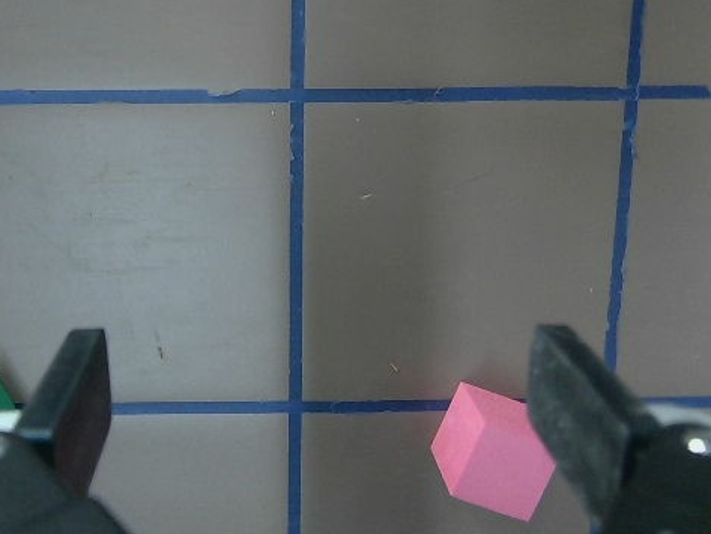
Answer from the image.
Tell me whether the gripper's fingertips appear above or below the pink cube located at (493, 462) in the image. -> above
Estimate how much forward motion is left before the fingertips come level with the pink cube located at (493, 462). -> 0.277 meters
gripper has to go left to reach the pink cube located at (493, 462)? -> no
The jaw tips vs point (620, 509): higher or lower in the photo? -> higher
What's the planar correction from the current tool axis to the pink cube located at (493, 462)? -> right by 0.134 meters / down by 0.219 meters
